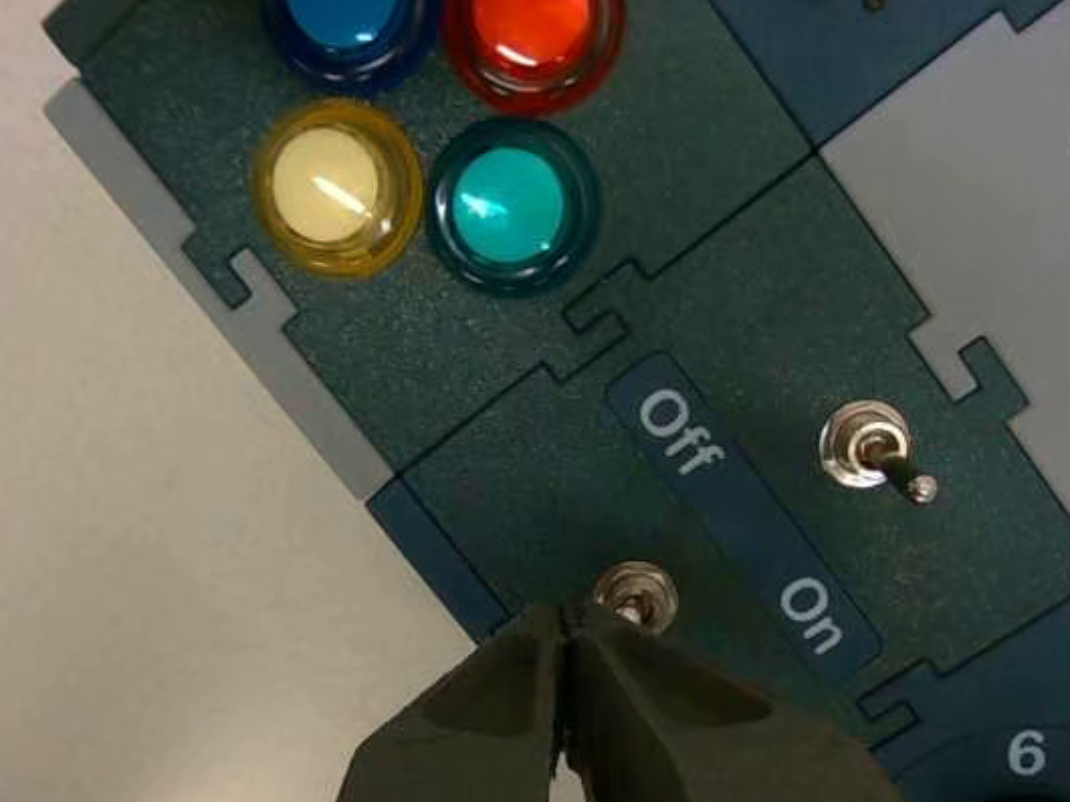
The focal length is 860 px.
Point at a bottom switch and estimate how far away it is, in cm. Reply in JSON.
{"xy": [636, 590], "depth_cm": 17.5}
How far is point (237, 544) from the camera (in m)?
0.28
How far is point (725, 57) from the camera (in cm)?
15.5
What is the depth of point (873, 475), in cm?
16.5
